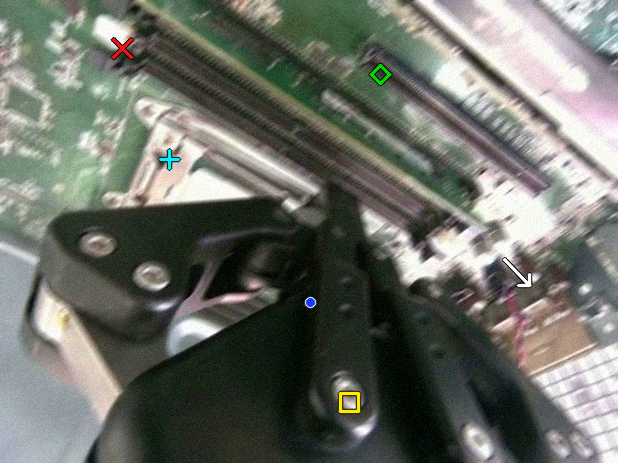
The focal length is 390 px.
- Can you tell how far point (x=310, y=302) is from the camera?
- about 8.5 cm
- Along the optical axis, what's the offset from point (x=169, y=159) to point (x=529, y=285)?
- about 3.0 cm
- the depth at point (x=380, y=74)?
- about 12.7 cm
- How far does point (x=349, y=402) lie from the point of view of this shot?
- about 6.0 cm
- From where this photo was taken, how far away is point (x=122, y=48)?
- about 12.7 cm
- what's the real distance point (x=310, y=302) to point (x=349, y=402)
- about 2.8 cm
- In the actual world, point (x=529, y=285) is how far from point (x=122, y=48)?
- about 20.4 cm
